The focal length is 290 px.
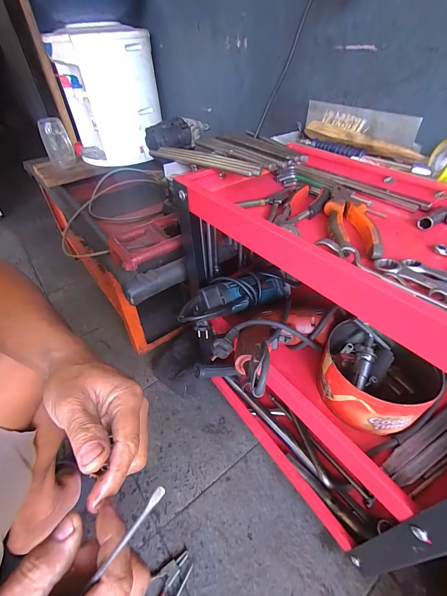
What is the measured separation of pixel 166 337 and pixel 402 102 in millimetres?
756

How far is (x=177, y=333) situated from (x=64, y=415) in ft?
2.159

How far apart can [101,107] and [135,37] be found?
0.634 feet

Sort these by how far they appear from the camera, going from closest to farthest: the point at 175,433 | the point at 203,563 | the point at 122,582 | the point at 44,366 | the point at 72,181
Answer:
the point at 122,582, the point at 44,366, the point at 203,563, the point at 175,433, the point at 72,181

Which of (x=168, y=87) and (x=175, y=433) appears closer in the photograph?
(x=175, y=433)

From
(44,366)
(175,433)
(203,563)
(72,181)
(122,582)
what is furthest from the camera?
(72,181)

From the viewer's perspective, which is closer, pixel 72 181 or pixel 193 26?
pixel 193 26

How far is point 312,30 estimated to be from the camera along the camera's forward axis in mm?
486

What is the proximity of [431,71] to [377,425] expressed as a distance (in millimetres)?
503

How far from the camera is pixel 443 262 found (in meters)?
0.323

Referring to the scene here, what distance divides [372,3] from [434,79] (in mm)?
151

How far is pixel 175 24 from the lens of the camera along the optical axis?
29.89 inches

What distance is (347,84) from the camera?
0.494 metres

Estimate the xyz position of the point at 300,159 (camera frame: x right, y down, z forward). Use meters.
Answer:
(0.116, -0.209, 0.430)

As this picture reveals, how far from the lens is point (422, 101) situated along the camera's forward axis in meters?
0.426

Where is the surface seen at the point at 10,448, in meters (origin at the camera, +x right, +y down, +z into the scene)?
(-0.286, 0.202, 0.383)

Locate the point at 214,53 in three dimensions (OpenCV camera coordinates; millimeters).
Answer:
(-23, -643, 750)

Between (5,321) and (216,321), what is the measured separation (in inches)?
12.50

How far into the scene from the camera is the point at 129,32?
0.721 meters

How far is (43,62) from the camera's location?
124.5 centimetres

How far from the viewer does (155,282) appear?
54.4cm

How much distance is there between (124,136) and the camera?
879mm

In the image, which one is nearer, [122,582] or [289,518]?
[122,582]
